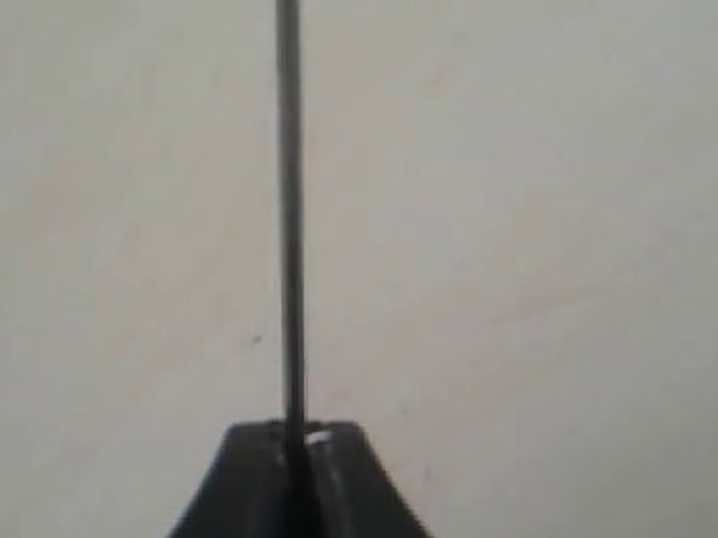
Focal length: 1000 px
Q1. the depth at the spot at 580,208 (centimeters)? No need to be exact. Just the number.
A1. 25

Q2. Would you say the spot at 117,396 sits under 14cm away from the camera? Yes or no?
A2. No.

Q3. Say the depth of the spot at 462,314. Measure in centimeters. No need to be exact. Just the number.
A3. 25

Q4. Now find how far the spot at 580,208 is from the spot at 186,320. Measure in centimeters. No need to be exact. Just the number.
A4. 11

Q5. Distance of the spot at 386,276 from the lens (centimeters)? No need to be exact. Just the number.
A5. 26

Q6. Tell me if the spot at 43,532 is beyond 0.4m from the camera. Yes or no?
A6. No.

